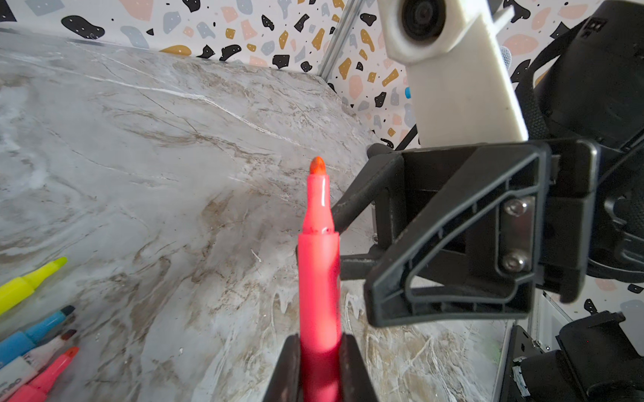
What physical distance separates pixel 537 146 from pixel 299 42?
28.00 inches

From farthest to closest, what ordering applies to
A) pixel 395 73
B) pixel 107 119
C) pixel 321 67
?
pixel 321 67, pixel 395 73, pixel 107 119

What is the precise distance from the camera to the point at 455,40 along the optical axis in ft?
0.338

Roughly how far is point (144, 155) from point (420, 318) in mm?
344

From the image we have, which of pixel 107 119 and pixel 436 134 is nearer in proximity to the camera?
pixel 436 134

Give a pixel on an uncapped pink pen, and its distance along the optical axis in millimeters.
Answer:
(319,276), 85 millimeters

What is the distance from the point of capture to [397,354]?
0.301m

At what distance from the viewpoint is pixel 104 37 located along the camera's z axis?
0.425 m

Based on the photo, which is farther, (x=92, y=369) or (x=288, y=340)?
(x=92, y=369)

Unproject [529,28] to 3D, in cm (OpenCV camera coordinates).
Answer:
(40.7, -31.7, 49.8)

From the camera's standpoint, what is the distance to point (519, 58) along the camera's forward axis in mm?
519

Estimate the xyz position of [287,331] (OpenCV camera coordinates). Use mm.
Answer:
(-35, 125, 258)

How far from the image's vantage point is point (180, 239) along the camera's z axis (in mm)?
265

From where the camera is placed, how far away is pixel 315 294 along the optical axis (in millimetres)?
84

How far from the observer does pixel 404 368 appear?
294 millimetres

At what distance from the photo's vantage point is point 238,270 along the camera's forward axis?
0.274 metres

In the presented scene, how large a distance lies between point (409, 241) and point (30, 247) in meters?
0.290

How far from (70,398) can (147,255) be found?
10.5 centimetres
